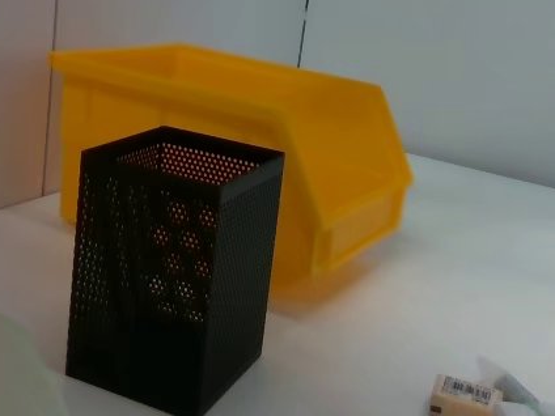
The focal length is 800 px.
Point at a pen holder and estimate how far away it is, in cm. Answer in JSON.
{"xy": [174, 272], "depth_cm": 34.4}
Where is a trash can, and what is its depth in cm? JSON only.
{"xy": [231, 127], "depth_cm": 46.6}
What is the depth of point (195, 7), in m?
0.744
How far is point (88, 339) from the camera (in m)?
0.367
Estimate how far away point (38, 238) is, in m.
0.530
